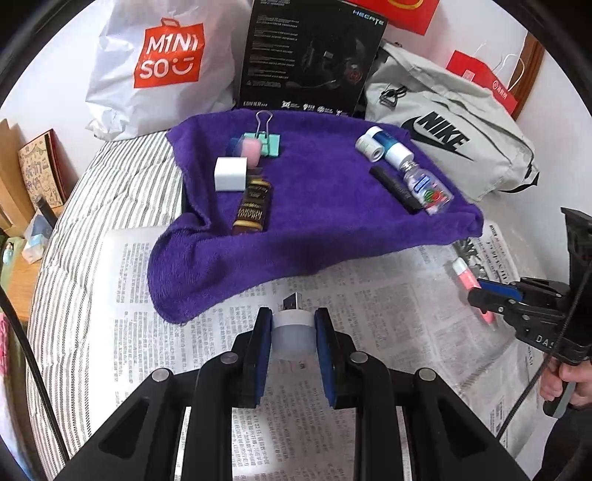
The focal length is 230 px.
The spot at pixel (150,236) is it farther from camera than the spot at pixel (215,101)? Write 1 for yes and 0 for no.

0

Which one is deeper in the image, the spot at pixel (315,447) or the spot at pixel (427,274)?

The spot at pixel (427,274)

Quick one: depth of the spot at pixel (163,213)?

18.5 cm

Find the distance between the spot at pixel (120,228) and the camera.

16.7 cm

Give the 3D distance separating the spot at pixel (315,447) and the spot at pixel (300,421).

2.2 cm

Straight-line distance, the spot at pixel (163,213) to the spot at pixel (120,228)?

4.7 cm

